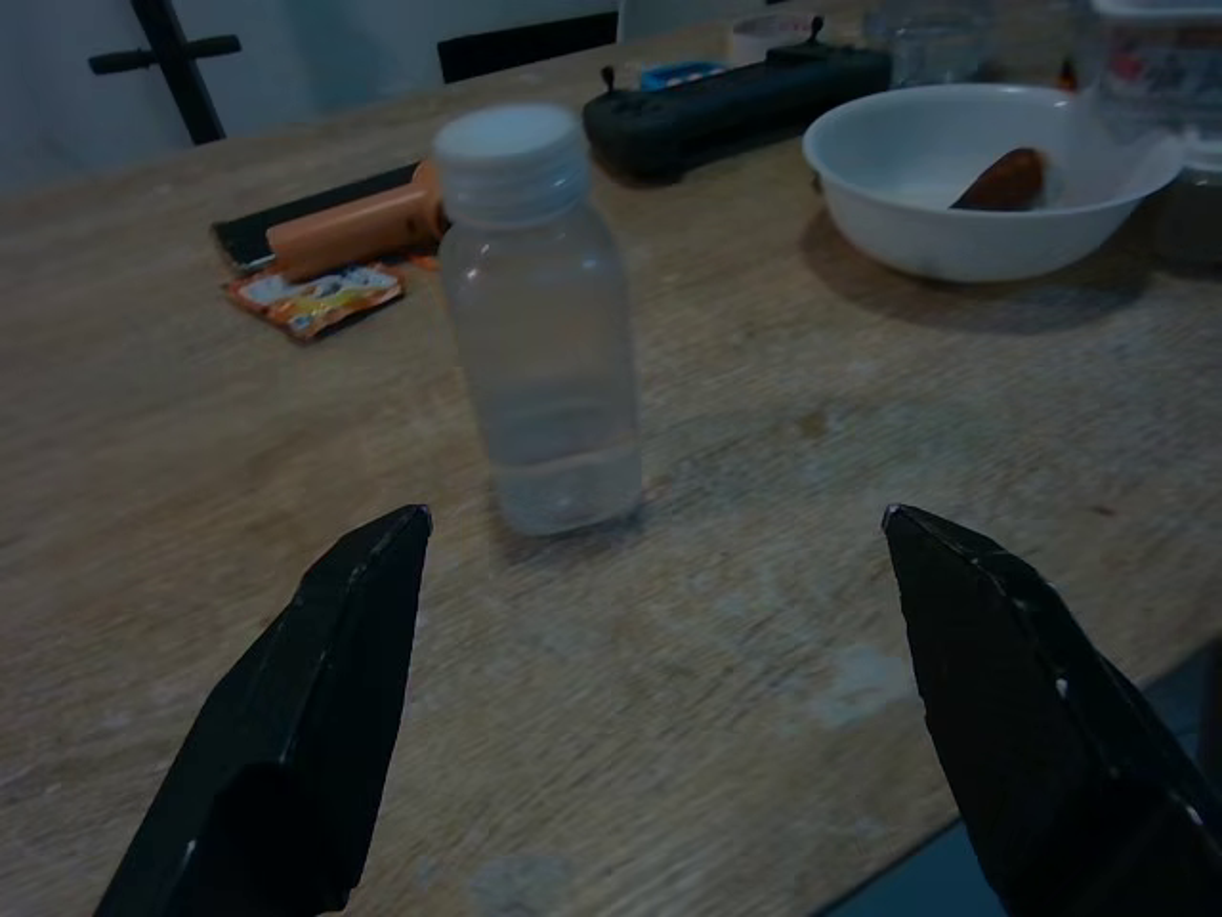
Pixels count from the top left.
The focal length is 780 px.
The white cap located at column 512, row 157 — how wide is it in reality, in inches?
1.4 inches
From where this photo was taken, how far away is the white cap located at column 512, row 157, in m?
0.180 metres
